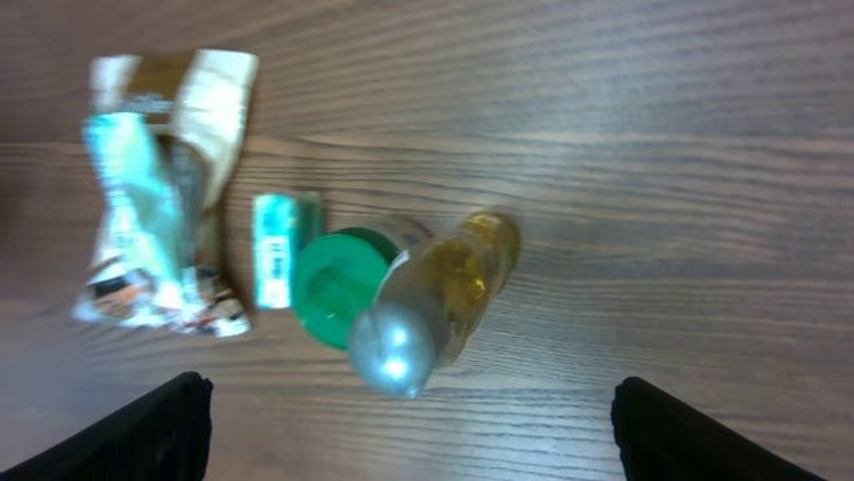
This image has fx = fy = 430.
The range from the camera to the bottle at (454, 281) is 17 cm.
To reach the bottle at (454, 281), the hand has to go right.
